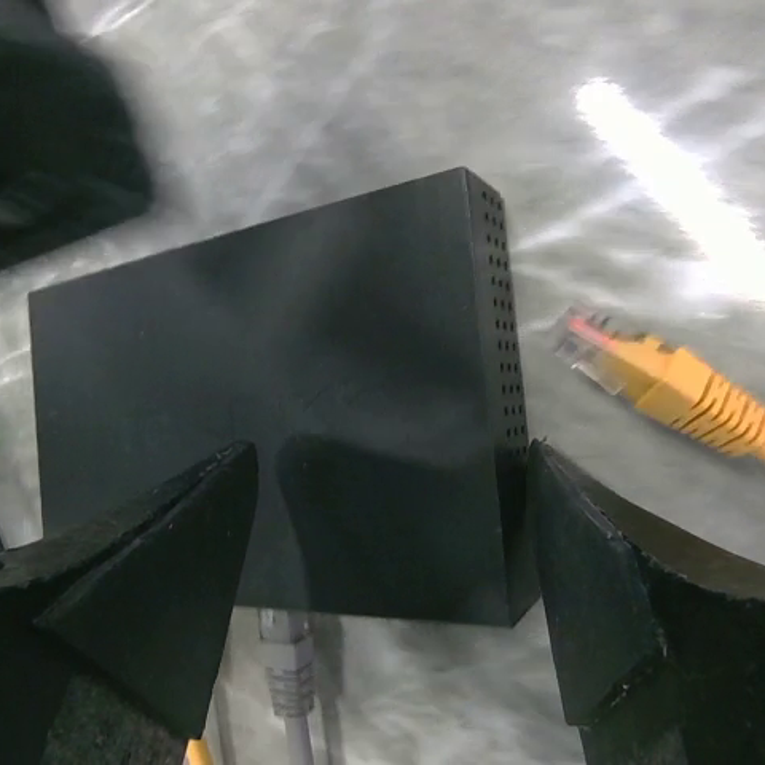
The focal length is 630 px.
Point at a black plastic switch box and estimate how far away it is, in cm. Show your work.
Position in the image: (337, 335)
Opposite edges: (268, 223), (293, 608)
Size in the image = sqrt((293 - 268)^2 + (608 - 223)^2) = 386 px
True size: about 9.9 cm
Distance = focal length * true size / size in the image = 630 * 9.9 / 386 = 16.2 cm
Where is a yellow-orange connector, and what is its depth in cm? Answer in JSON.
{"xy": [673, 386], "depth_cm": 11.6}
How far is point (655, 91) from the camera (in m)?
0.14
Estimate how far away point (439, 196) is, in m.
0.14
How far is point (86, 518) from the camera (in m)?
0.20
